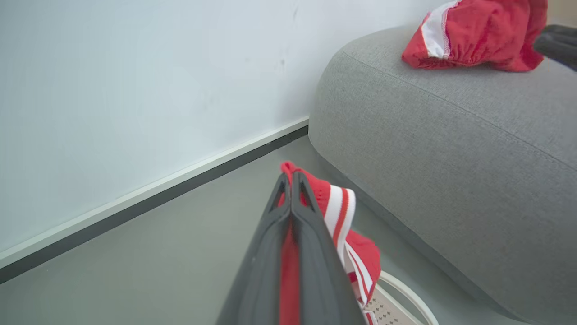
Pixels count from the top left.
the wall @ (x=135, y=90) camera depth ... 341 mm
real distance the wall @ (x=135, y=90) to the spot at pixel (x=532, y=86) ... 581 mm
the spot at pixel (x=433, y=230) camera distance ... 345 mm
camera-nearest of the spot at pixel (x=532, y=86) and the spot at pixel (x=321, y=11) ... the spot at pixel (x=532, y=86)
camera range to the spot at pixel (x=526, y=138) ... 247 mm
lens-to-spot at pixel (x=411, y=79) distance ... 316 mm
the spot at pixel (x=370, y=90) depth estimate ... 348 mm
